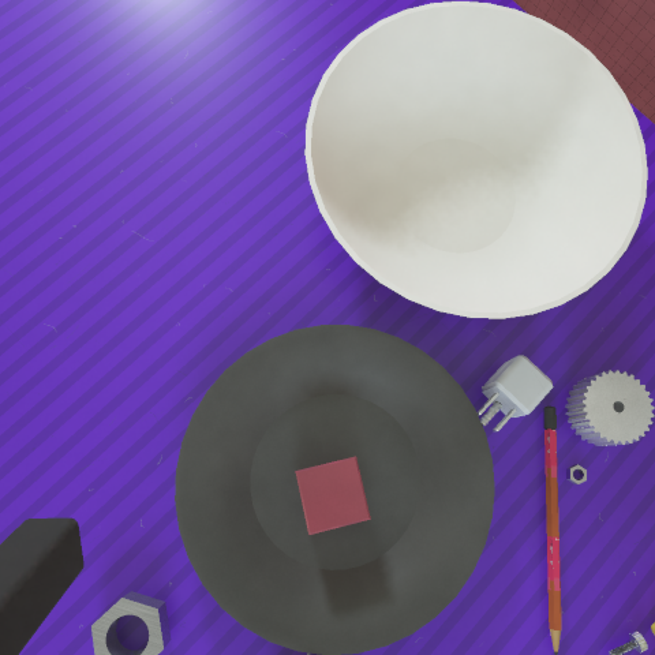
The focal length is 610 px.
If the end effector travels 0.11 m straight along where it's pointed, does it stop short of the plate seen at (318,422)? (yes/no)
yes
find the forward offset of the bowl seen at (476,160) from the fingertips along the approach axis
0.303 m
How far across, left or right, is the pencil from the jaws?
right by 0.103 m
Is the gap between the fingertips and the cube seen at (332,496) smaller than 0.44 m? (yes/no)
yes
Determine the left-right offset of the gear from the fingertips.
right by 0.134 m
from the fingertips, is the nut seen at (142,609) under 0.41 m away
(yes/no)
yes
